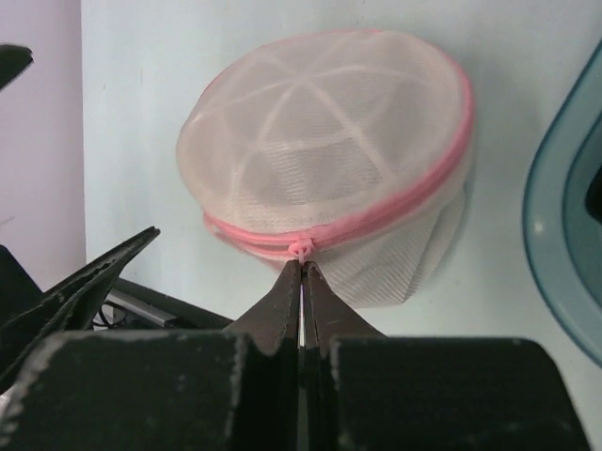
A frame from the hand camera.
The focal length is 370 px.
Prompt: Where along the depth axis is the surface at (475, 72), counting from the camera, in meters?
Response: Around 0.242 m

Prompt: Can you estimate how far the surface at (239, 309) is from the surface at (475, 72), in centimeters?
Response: Around 32.2 cm

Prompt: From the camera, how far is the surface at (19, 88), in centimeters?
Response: Around 65.5 cm

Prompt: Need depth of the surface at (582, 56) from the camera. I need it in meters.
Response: Around 0.204 m

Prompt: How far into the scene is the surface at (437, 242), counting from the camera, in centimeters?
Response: Around 24.8 cm

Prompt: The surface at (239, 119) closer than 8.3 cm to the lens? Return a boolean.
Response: False

